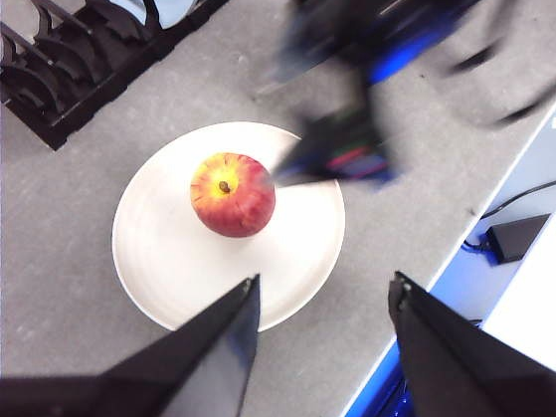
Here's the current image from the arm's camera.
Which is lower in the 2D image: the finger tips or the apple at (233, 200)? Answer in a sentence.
In the 2D image, the finger tips appear lower than the apple at (233, 200).
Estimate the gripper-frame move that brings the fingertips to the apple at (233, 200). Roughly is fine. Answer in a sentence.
It's 0.07 m left, 0.05 m down and 0.21 m forward in the gripper's frame.
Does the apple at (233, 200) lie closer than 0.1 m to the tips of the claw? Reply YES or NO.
NO
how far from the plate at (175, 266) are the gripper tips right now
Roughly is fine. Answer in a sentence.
The separation between the fingertips and the plate at (175, 266) measures 0.29 m.
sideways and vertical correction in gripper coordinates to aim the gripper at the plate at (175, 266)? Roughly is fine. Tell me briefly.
It's 0.13 m left and 0.12 m down.
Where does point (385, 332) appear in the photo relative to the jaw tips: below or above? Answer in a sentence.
In the photo, point (385, 332) is below the jaw tips.
